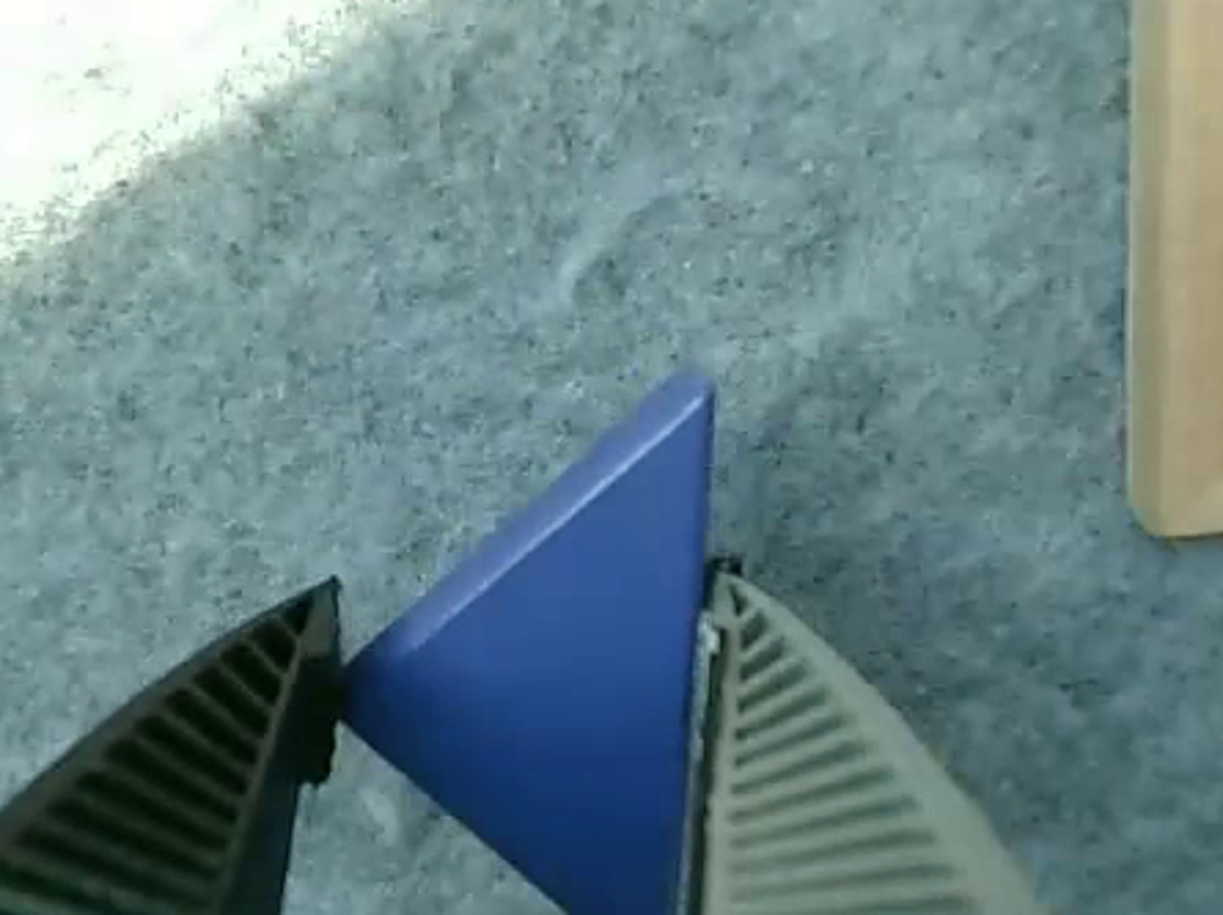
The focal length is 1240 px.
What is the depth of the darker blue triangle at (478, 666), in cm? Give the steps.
Real size ≈ 3.4 cm
Opposite edges: (356, 657), (691, 682)
Size in the image = √((691 - 356)² + (682 - 657)²) = 336 px
Distance = focal length × real size / size in the image = 1240 × 3.4 / 336 = 12.5 cm
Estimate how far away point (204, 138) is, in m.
0.14
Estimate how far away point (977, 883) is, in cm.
8.4
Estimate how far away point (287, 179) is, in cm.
14.5
